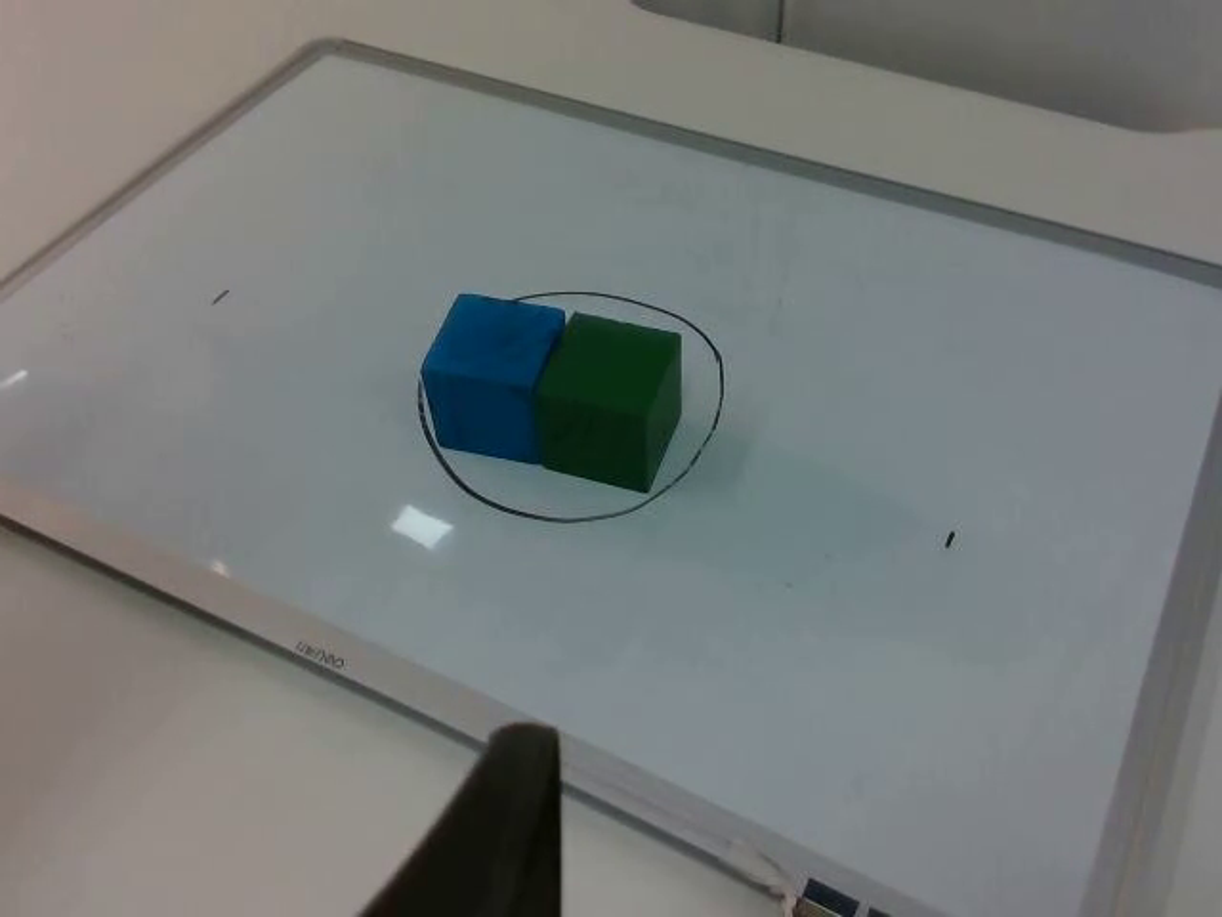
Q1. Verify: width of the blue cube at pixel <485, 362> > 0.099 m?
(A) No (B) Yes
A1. (A) No

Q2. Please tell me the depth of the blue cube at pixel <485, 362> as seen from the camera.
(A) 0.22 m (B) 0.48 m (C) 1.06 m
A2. (B) 0.48 m

